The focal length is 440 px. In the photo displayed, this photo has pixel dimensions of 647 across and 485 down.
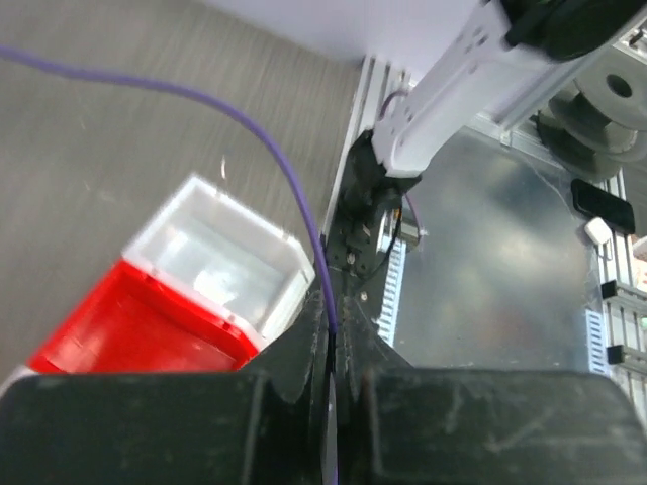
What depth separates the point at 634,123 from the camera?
71.7 centimetres

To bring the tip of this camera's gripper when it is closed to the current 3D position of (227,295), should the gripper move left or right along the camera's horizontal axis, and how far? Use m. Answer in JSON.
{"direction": "left", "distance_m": 0.117}

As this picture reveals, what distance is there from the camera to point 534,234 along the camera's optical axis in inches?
29.07

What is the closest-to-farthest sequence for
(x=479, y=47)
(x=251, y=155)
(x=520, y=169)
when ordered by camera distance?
(x=479, y=47) < (x=251, y=155) < (x=520, y=169)

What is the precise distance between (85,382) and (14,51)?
696mm

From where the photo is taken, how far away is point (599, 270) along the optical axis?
0.751m

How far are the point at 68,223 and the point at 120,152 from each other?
113 mm

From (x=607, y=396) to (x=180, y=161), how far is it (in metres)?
0.600

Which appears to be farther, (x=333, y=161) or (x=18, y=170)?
(x=333, y=161)

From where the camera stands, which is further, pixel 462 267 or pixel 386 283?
pixel 462 267

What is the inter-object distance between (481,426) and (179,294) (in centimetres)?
43.6

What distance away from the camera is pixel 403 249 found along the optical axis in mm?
638

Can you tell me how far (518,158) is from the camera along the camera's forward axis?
80.3cm

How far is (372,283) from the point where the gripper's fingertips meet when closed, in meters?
0.455

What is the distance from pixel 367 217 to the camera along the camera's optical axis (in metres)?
0.596

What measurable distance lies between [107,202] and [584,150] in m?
0.841

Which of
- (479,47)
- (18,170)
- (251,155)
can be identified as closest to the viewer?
(479,47)

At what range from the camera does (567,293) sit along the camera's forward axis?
0.711m

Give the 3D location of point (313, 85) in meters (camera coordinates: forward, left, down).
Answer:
(0.709, 0.015, -0.255)

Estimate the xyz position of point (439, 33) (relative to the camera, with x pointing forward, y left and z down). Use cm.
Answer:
(71.1, -19.1, -34.3)

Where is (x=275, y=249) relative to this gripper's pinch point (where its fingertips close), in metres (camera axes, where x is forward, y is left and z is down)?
(0.370, 0.059, -0.011)

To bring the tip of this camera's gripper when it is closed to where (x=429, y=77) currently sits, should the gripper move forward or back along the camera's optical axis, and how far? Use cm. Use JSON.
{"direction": "forward", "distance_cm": 26.6}

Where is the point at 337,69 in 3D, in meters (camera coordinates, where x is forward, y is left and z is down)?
(0.742, -0.024, -0.294)

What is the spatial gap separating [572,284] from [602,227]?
137mm

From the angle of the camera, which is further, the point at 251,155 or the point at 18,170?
the point at 251,155

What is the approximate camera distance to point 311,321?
0.108 meters

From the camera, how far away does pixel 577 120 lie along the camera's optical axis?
2.554 ft
